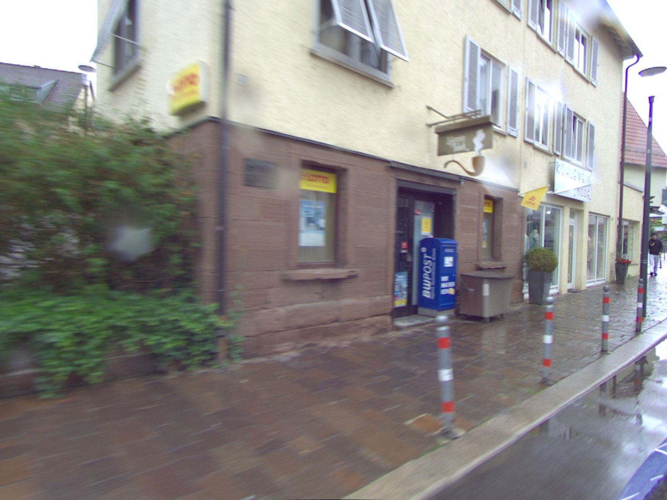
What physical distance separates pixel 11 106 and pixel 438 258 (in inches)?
242

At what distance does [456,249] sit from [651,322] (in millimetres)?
3891

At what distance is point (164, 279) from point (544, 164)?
9633 millimetres

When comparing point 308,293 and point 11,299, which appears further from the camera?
point 308,293

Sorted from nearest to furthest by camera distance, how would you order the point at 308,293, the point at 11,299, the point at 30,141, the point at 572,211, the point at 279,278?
the point at 11,299 < the point at 30,141 < the point at 279,278 < the point at 308,293 < the point at 572,211

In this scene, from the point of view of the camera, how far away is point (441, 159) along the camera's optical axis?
7.39 meters

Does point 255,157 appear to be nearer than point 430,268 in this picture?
Yes

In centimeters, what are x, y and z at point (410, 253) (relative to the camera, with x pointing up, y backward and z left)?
(-5, -729, -136)

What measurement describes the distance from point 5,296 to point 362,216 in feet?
13.7

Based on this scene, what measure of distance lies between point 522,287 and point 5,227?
379 inches

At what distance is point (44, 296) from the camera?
366 cm

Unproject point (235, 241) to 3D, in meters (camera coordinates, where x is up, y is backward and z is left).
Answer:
(0.10, -4.66, 1.10)

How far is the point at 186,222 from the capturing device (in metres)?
4.59

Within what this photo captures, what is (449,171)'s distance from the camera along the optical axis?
25.1 ft

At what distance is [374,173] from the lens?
6.21m

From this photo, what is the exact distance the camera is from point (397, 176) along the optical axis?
6.55m

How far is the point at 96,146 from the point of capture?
3.98 metres

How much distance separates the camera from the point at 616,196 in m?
14.9

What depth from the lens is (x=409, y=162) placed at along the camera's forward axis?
680 cm

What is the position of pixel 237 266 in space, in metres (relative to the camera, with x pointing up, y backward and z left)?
(-0.18, -4.69, 1.08)

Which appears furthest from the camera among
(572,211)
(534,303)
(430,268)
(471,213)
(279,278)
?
(572,211)

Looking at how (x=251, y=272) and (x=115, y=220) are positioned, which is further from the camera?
(x=251, y=272)

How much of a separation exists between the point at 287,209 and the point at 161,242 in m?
1.55
